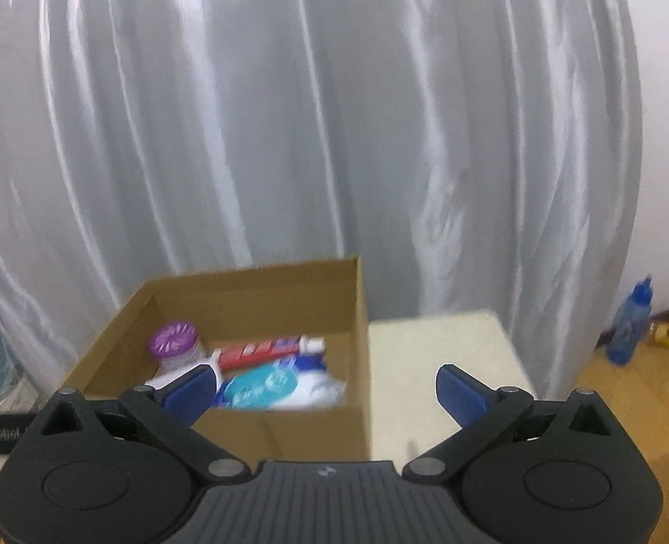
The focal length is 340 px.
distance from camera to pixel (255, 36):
394 mm
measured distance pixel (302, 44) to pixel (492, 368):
495 mm
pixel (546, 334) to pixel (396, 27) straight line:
608 mm
